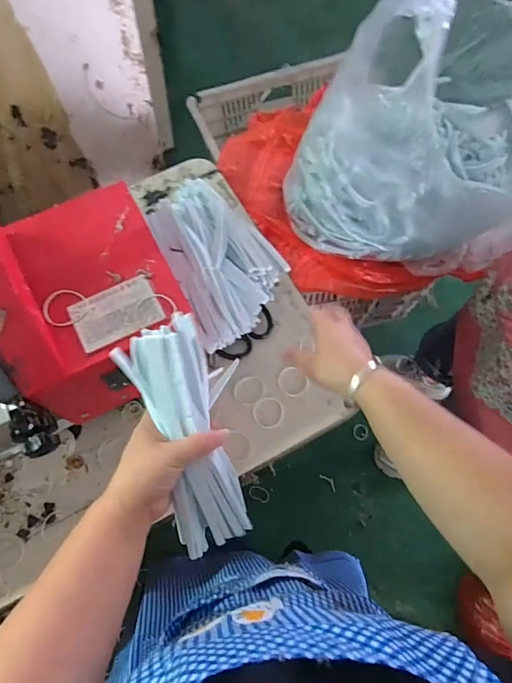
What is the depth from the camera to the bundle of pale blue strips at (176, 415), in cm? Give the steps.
Edges: (143, 330), (224, 544)
Actual span across the view ≈ 22.6 cm
Apparent span = √((224 − 143)² + (544 − 330)²) = 229 px
Focal length ≈ 420 px
Depth = focal length × actual span ÷ apparent span = 420 × 22.6 ÷ 229 = 41.4 cm
